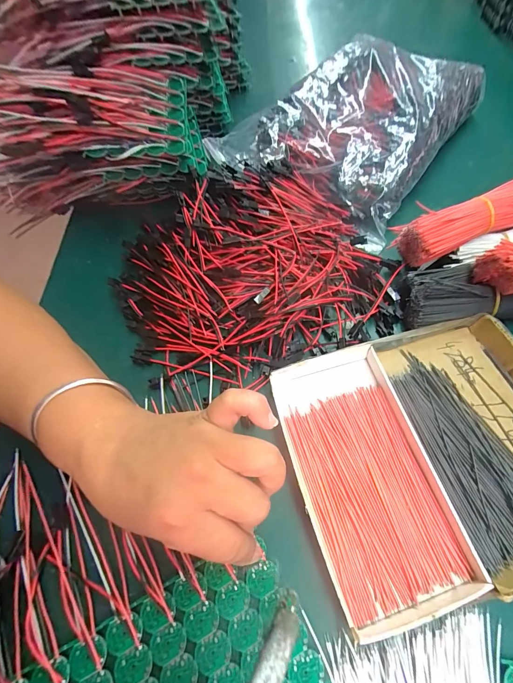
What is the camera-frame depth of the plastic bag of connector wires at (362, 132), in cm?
42.1
